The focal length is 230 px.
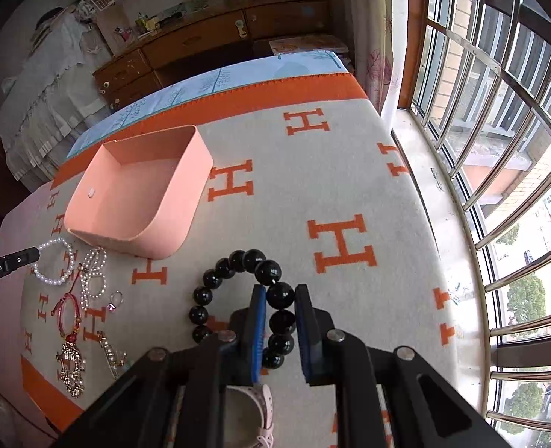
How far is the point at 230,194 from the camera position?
0.691 feet

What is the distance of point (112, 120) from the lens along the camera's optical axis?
0.388 meters

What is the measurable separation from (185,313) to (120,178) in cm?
21.7

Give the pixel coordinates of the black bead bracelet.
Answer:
(238, 299)

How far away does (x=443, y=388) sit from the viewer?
0.040 metres

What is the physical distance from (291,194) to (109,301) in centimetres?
21.4

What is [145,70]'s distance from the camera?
795mm

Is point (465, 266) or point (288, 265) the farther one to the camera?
point (465, 266)

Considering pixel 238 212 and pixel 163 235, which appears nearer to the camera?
pixel 163 235

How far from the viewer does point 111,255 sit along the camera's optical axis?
208 mm

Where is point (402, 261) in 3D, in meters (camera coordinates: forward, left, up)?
(0.153, -0.096, -0.028)

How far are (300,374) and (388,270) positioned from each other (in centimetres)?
9.8

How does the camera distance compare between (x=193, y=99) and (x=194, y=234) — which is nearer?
(x=194, y=234)

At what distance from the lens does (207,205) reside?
8.28 inches

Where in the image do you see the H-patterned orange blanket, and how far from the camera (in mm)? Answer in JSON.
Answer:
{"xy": [338, 197], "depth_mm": 188}

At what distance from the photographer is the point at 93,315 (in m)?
0.179

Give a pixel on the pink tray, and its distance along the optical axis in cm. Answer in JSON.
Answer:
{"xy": [173, 216], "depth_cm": 17.8}

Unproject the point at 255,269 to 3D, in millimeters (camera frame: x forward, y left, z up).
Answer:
(126, 11, -25)

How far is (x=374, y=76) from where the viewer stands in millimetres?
488

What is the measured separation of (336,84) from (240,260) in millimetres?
272
